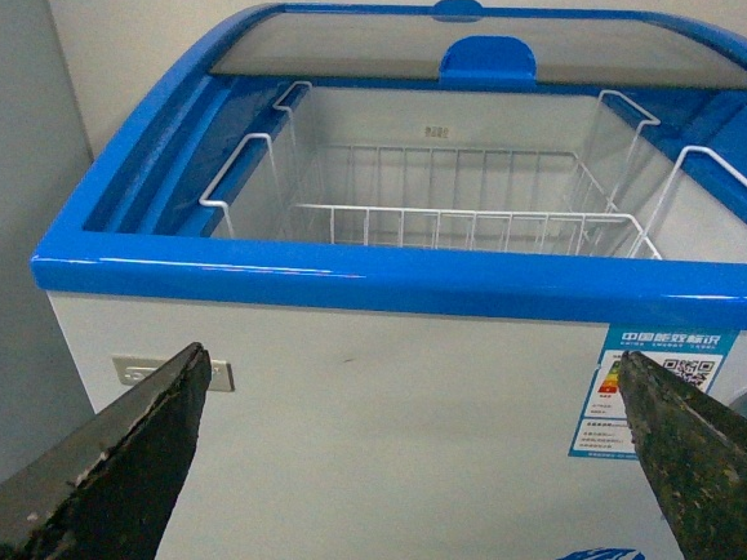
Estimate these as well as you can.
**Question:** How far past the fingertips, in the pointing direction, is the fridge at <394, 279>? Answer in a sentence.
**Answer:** The forward distance from the fingertips along the approach axis to the fridge at <394, 279> is 13.7 centimeters.

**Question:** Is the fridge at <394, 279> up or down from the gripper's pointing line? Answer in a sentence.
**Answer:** In gripper coordinates, the vertical direction toward the fridge at <394, 279> is down.

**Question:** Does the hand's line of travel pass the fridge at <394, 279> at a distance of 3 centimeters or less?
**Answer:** No

